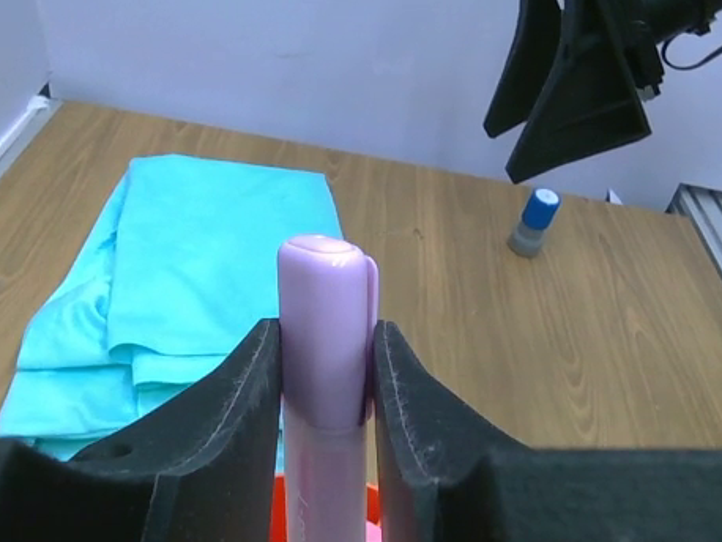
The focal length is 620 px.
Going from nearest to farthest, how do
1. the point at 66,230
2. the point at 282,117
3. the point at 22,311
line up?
the point at 22,311
the point at 66,230
the point at 282,117

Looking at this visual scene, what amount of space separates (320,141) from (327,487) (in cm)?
61.1

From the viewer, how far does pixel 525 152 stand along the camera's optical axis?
36.3 cm

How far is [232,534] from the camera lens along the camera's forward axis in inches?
3.39

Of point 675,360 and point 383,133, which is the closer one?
point 675,360

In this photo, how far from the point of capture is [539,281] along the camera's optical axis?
1.894 feet

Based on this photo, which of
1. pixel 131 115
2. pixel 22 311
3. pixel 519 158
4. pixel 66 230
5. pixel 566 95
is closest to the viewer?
pixel 566 95

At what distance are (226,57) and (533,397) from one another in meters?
0.468

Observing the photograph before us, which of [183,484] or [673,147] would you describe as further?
[673,147]

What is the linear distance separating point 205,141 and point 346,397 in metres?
0.555

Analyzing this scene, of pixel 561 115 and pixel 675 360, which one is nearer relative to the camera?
pixel 561 115

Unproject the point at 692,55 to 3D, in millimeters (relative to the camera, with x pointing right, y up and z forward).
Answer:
(343, 223, 630)

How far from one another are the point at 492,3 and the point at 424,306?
31.7cm

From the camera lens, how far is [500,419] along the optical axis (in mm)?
457

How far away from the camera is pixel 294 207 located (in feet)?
1.820

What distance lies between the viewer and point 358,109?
2.271ft

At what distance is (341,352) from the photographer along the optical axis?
135mm

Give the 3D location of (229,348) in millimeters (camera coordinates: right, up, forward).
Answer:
(-91, -54, 428)

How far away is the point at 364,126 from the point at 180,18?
229 millimetres

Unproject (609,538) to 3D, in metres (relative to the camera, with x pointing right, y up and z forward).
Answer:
(0.012, -0.013, 0.031)

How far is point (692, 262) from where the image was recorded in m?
0.642

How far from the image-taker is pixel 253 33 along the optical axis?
641 millimetres

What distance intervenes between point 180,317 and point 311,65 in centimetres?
34.7
